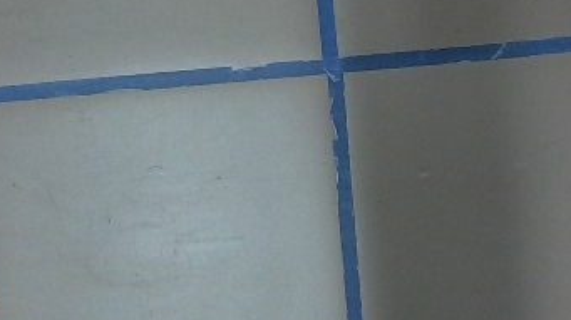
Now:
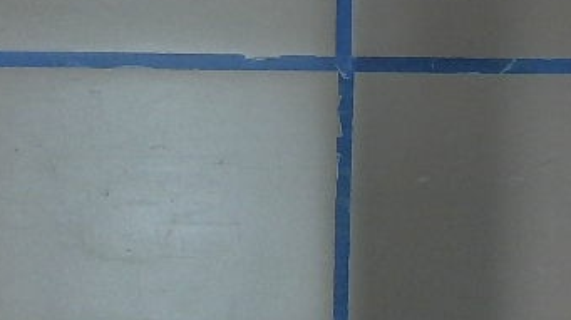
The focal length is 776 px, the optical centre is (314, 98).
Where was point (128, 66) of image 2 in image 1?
[116, 90]
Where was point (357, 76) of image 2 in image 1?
[346, 77]
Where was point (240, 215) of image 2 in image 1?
[243, 228]
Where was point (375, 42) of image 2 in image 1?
[361, 41]
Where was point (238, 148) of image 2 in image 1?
[235, 161]
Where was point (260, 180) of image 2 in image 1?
[260, 191]
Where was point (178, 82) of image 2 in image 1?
[167, 101]
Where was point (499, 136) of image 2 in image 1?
[497, 123]
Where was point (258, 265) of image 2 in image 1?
[267, 277]
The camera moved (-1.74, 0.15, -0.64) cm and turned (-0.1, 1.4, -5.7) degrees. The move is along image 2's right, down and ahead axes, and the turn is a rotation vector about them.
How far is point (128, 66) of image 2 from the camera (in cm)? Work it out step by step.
Same point in image 1: (116, 90)
Lens distortion: small
Without the rotation = (116, 90) rotated by (0.1, -1.4, 5.7) degrees = (98, 68)
Disparity in x = 98 − 128 = -30 px
Pixels from centre = 98 − 314 = -216 px
Depth = (focal length × move right − pixels from centre × move ahead) ÷ disparity = (776 × (-1.74) − (-216) × (-0.64)) ÷ (-30) = (-1350.24 − 138.24) ÷ (-30) = -1488.48 ÷ (-30) = 49.6 cm
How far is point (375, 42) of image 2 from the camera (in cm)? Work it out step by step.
Same point in image 1: (361, 41)
Lens distortion: small
Without the rotation = (361, 41) rotated by (0.1, -1.4, 5.7) degrees = (348, 44)
Disparity in x = 348 − 375 = -27 px
Pixels from centre = 348 − 314 = 34 px
Depth = (focal length × move right − pixels from centre × move ahead) ÷ disparity = (776 × (-1.74) − 34 × (-0.64)) ÷ (-27) = (-1350.24 − (-21.76)) ÷ (-27) = -1328.48 ÷ (-27) = 49.2 cm
